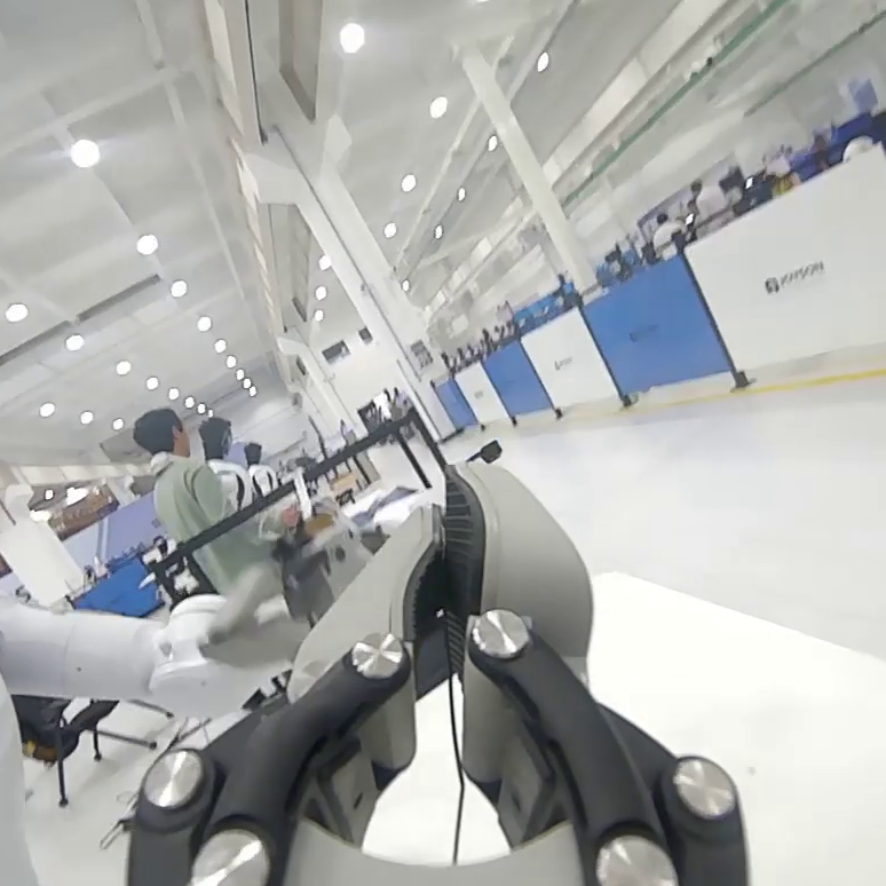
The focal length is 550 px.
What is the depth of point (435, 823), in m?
0.677
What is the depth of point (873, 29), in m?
3.548
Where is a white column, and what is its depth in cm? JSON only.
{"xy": [36, 555], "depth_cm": 599.6}
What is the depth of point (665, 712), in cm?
65.4
